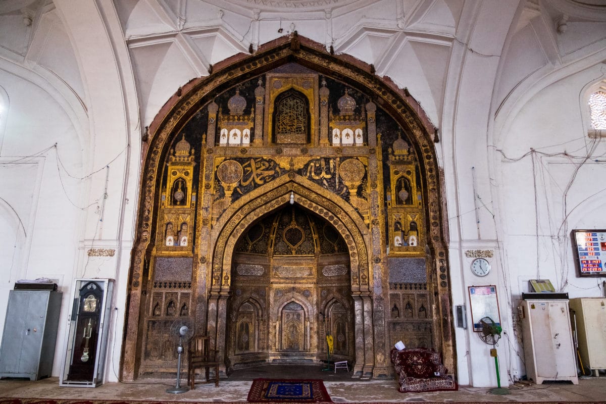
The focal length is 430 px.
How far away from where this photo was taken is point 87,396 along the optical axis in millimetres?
6262

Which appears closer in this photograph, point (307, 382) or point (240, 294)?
point (307, 382)

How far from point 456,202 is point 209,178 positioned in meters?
4.71

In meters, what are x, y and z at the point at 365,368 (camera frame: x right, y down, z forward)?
(1.12, 2.97, 7.74)

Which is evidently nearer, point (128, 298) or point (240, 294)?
point (128, 298)

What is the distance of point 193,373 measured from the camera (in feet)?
22.3

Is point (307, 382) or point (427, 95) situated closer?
point (307, 382)

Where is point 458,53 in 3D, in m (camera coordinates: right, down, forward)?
(2.90, -2.78, 8.12)

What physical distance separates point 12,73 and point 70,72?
1.27 metres

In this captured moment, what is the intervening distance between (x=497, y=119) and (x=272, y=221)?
510 cm

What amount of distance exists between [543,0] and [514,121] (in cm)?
223

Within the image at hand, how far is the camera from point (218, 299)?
812 cm

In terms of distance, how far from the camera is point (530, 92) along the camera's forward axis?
866cm

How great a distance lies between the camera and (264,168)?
8.61m

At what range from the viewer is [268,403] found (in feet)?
19.1

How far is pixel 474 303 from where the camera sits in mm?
7383

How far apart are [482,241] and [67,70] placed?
860 cm

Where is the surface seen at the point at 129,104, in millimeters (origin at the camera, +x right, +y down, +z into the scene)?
(-3346, -1879, 8359)

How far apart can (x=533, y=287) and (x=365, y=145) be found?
4.01m

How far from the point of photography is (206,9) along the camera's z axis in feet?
27.8

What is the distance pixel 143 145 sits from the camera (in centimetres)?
844
